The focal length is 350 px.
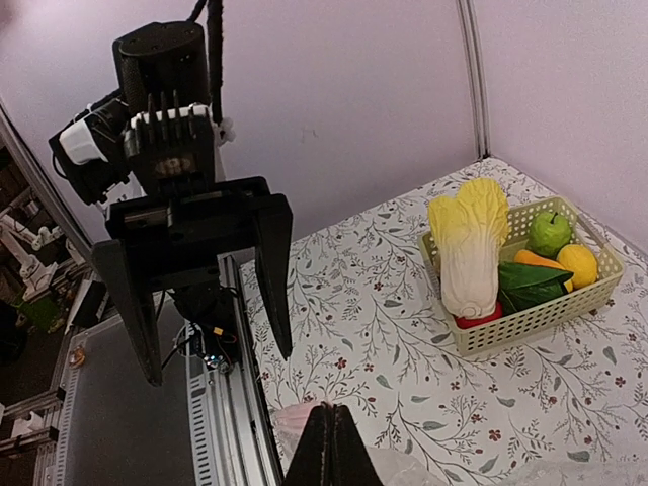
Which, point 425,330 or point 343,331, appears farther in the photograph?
point 343,331

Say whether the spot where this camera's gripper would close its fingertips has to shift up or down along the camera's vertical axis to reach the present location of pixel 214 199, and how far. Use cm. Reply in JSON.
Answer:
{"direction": "up", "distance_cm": 7.5}

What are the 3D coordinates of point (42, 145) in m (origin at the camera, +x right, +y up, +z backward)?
(-0.578, 0.196, -0.521)

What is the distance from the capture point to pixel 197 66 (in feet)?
0.576

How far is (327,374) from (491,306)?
0.266m

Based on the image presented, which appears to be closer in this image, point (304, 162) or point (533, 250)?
point (533, 250)

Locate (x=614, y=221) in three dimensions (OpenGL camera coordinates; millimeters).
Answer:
(572, 40, -518)

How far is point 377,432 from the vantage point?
41.3 centimetres

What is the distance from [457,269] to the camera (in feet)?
1.342

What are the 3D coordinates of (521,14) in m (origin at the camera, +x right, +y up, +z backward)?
(0.394, 0.455, -0.511)

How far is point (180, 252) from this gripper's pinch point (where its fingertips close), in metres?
0.151

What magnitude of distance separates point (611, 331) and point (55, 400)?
1.122 meters

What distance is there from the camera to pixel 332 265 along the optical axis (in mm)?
696

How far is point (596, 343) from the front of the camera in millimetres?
385

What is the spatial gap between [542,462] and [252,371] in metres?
0.470

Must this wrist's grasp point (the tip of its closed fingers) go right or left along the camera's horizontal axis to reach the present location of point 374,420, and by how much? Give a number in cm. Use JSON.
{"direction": "right", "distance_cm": 6.6}

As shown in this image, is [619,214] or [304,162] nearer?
[619,214]

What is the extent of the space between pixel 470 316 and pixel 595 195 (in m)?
0.432

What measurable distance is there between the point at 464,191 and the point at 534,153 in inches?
14.89

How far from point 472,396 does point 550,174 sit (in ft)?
1.779

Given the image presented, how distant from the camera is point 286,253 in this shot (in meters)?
0.183

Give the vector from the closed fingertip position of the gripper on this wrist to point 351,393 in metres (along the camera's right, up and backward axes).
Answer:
(0.037, -0.169, -0.378)

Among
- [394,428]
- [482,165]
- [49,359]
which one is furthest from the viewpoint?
[49,359]

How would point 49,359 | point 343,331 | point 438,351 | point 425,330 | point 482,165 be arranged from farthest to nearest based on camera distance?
point 49,359
point 482,165
point 343,331
point 425,330
point 438,351

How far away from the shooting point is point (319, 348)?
55.0cm

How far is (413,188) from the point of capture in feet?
2.898

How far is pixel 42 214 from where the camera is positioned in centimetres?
73.2
